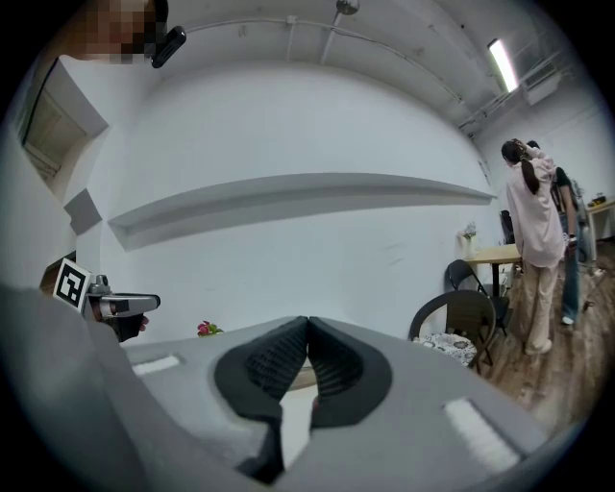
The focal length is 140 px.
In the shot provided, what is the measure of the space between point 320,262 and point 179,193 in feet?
2.519

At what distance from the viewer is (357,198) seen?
34.62 inches

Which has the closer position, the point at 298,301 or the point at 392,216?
the point at 298,301

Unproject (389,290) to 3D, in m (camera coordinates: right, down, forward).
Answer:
(0.515, 0.291, 0.832)

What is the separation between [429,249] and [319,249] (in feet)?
3.049

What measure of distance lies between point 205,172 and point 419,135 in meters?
1.751

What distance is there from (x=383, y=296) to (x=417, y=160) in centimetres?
104.9

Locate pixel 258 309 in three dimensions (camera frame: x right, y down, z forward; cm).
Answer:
(-24.5, 32.1, 66.0)

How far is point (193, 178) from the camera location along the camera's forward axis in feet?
1.728

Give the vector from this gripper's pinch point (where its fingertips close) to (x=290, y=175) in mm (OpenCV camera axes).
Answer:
(-76, -374, 522)

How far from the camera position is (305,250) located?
2.482 feet

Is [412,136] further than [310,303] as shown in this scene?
Yes

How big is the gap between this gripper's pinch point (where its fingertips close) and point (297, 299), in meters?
0.645

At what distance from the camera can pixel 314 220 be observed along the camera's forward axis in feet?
2.601

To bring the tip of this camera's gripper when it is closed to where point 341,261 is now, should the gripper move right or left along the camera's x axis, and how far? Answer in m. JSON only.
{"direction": "right", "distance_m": 0.190}

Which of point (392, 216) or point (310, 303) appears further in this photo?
point (392, 216)

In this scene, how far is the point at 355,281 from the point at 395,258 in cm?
34.5

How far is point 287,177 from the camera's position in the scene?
0.641m

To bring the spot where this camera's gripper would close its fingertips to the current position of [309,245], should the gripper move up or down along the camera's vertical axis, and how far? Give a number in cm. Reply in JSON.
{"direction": "up", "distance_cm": 5.0}

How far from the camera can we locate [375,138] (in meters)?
0.804

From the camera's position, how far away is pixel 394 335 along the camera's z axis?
79.7 centimetres

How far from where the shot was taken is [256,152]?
1.992 feet

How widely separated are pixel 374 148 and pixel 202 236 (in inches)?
44.61

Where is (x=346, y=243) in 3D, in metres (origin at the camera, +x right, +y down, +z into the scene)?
(0.216, -0.008, 0.813)

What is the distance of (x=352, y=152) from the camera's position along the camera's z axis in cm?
72.9
